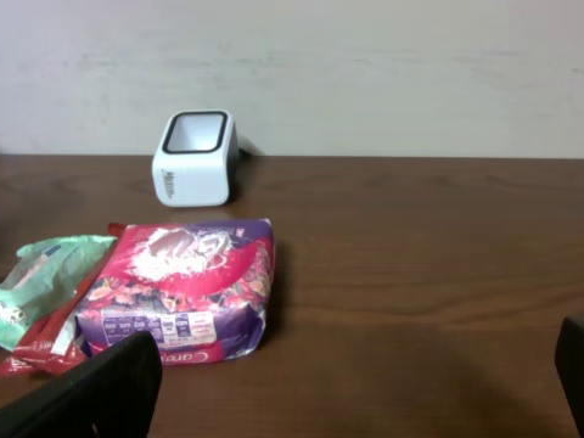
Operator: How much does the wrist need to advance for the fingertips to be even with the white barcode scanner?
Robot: ~38.0 cm
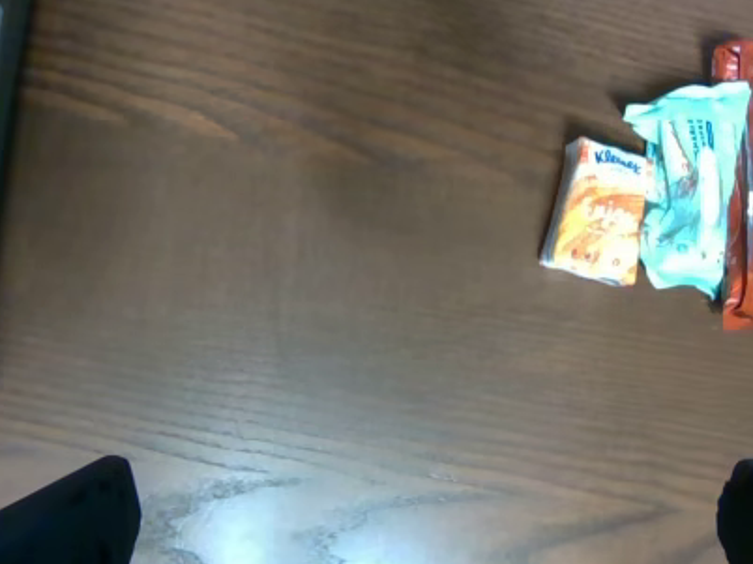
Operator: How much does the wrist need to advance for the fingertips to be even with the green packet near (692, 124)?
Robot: ~26.8 cm
